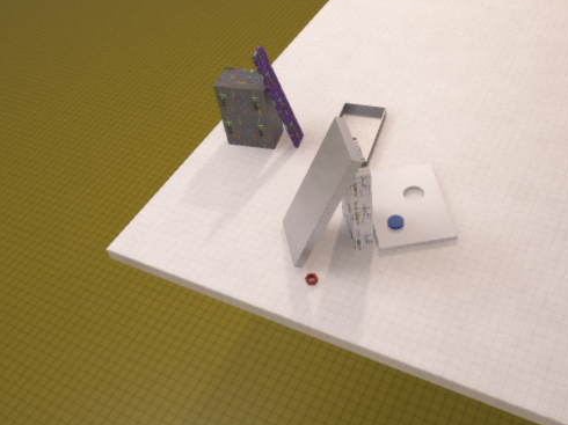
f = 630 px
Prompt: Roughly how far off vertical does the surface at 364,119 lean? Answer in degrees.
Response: 90

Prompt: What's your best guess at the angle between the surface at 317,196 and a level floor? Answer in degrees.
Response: 61

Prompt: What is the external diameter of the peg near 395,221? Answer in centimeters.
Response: 3.0

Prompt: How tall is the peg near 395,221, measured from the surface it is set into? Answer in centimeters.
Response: 0.6

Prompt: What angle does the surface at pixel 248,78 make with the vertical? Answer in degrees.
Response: 90

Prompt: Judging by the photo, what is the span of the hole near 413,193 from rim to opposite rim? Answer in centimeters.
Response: 4.0

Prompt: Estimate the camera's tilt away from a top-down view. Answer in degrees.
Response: 44

